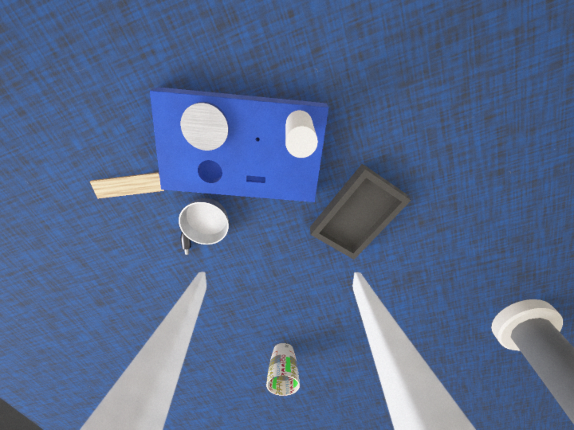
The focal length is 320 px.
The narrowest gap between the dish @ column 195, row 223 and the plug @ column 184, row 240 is 7 mm.
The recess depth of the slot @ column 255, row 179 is 6 mm.
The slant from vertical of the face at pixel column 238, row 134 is 90°.
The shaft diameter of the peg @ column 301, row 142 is 26 mm.
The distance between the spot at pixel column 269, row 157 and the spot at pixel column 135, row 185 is 165 mm.
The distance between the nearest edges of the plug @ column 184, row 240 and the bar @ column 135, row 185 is 57 mm.
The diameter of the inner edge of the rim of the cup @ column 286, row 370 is 46 mm.
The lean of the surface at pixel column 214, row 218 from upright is 90°.
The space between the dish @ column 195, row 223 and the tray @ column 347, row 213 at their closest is 100 mm.
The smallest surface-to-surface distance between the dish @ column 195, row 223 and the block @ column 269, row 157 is 13 mm.
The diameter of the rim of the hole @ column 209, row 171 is 26 mm.
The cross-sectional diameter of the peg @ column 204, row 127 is 46 mm.
